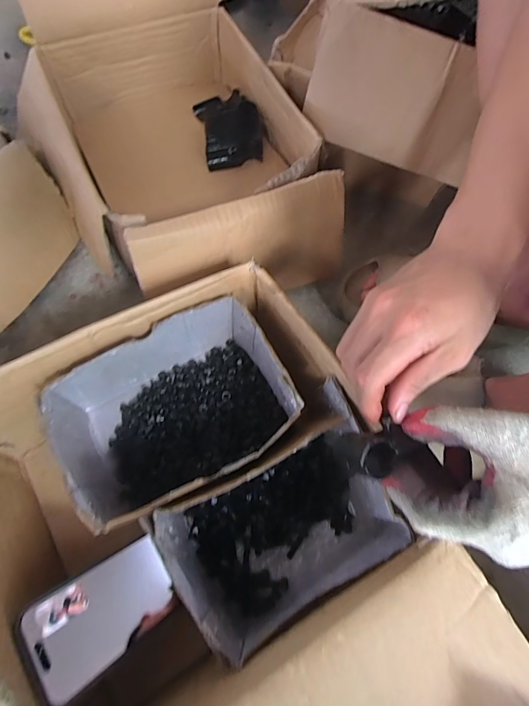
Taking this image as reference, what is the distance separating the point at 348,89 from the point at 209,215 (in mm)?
253

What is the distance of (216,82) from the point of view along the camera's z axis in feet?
2.083

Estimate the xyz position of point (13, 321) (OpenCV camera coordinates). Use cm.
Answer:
(-32.1, -4.0, 47.9)

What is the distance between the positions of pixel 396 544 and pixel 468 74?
514 millimetres

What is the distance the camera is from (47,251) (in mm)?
494

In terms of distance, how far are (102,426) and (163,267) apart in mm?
190

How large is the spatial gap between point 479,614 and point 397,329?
0.684ft

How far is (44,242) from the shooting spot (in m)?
0.488

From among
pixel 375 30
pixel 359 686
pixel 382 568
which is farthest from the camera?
pixel 375 30

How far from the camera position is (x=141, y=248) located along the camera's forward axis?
0.390 metres

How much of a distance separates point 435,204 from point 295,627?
590 mm

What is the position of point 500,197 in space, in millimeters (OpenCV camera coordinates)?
(162, -106, 257)

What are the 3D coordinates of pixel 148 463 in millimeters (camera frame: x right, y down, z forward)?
(-120, 114, 389)

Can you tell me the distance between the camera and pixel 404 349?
23.5 cm

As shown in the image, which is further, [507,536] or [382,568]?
[382,568]

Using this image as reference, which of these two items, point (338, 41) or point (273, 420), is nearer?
point (273, 420)

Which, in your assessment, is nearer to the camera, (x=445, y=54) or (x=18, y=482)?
(x=18, y=482)

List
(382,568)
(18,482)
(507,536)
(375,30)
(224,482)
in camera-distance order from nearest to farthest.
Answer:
1. (507,536)
2. (382,568)
3. (224,482)
4. (18,482)
5. (375,30)

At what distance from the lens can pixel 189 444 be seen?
39.8cm

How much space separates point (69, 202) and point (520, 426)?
1.854 feet

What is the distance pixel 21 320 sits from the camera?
1.582ft

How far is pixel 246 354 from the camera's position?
452 mm

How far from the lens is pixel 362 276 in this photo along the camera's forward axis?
499mm
